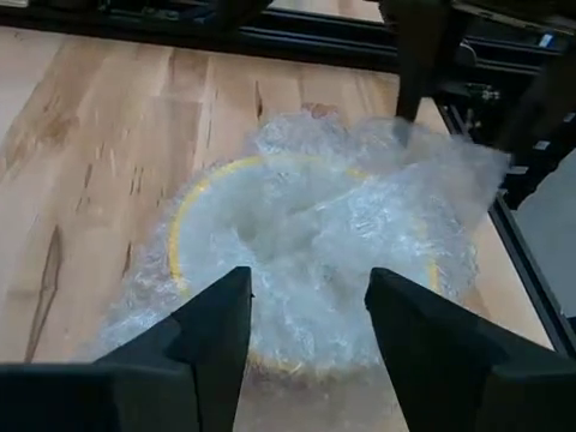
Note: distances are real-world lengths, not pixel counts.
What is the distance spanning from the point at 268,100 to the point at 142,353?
31.9cm

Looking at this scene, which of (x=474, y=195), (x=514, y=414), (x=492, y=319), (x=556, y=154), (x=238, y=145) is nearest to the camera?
(x=514, y=414)

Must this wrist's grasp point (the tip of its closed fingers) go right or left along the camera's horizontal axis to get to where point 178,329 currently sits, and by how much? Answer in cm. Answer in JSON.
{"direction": "left", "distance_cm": 2.7}

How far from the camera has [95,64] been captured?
13.51 inches

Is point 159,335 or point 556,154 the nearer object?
point 159,335

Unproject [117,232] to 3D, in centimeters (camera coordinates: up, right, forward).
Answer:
(-1.0, -10.5, 23.5)

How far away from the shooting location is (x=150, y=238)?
0.24 metres

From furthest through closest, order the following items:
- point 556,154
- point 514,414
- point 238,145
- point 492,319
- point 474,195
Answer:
1. point 556,154
2. point 238,145
3. point 492,319
4. point 474,195
5. point 514,414

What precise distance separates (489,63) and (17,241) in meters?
0.46

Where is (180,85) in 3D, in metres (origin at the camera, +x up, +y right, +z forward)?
(0.116, -0.096, 0.344)

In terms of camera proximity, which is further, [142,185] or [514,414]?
[142,185]

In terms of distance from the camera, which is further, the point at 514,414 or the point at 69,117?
the point at 69,117

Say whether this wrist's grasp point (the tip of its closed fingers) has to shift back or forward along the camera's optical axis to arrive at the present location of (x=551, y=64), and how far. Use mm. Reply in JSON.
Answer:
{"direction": "forward", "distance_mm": 54}

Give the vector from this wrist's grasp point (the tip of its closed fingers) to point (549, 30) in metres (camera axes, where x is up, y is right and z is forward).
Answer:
(0.102, 0.107, 0.063)

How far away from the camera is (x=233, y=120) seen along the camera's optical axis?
0.33 meters

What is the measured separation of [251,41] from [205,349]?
382mm

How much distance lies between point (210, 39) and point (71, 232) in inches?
9.73

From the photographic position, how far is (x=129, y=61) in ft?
1.16

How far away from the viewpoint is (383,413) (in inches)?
7.68

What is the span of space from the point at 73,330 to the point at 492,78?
452mm

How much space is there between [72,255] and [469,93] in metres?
0.41

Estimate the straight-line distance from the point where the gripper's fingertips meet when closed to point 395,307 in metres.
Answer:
0.03

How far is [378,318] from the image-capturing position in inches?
3.84

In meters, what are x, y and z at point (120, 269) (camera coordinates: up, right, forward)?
(-0.031, -0.096, 0.220)

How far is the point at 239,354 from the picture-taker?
0.283 feet

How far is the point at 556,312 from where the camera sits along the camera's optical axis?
0.26m

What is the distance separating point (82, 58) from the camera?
1.132 ft
